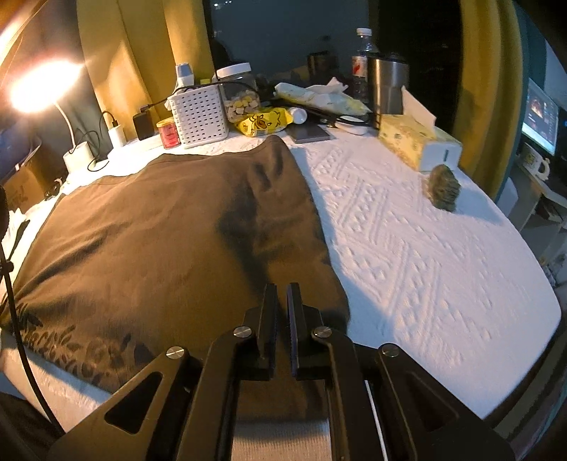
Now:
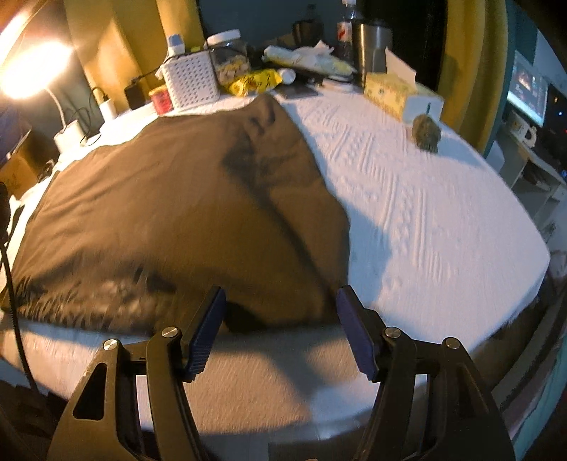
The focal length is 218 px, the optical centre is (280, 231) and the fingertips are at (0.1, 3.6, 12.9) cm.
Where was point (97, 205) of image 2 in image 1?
[94, 247]
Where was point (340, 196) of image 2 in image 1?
[344, 276]
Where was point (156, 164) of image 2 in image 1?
[154, 212]
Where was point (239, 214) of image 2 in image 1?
[230, 294]
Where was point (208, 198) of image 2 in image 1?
[200, 268]
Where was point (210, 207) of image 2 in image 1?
[201, 280]
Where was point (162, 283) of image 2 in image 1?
[148, 358]
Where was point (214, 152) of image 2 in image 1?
[213, 208]
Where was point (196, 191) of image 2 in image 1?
[189, 256]
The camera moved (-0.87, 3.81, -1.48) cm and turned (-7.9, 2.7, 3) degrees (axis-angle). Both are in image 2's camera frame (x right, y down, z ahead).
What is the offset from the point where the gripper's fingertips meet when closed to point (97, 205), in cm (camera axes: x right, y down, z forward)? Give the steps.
In image 1: (94, 247)
Lens distortion: too large to triangulate
Estimated depth ≈ 20.4 cm
Right of the camera ≈ -23.3 cm
Down from the camera ≈ -3.3 cm
Offset = (right, down, depth) − fingertips = (-23.3, -3.3, 20.4) − (0.1, 3.6, 12.9) = (-23.4, -6.9, 7.5) cm
Is that point where the fingertips would close? no
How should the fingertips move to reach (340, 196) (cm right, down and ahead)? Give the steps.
In image 1: (344, 276)
Lens distortion: small
Corrected for the turn = (344, 276) rotated by (7.9, -2.7, -3) degrees = (333, 242)
Shift in y = 242 − 196 = 46 px
Pixels from centre = 242 − 231 = 11 px
Depth = (focal length × move down − pixels from centre × move ahead) ÷ shift = (218 × 3.81 − 11 × (-1.48)) ÷ 46 = (830.58 − (-16.28)) ÷ 46 = 846.86 ÷ 46 = 18.4 cm
Right of the camera ≈ 5.3 cm
Down from the camera ≈ -3.0 cm
Offset = (right, down, depth) − fingertips = (5.3, -3.0, 18.4) − (0.1, 3.6, 12.9) = (5.2, -6.6, 5.5) cm
Is that point where the fingertips would close? no
